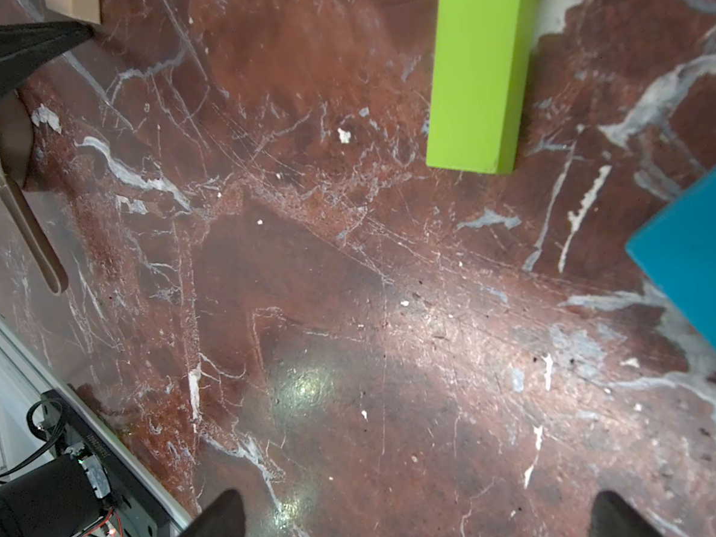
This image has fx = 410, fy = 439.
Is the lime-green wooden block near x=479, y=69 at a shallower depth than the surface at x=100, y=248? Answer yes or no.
Yes
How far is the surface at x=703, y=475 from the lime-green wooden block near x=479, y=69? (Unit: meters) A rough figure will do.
~0.13 meters
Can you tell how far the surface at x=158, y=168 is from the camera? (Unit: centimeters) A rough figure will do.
~25 centimeters
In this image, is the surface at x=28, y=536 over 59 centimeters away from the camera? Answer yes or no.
No
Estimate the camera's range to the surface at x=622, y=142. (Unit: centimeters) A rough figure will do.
~10 centimeters
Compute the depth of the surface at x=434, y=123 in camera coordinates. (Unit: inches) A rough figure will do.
~5 inches
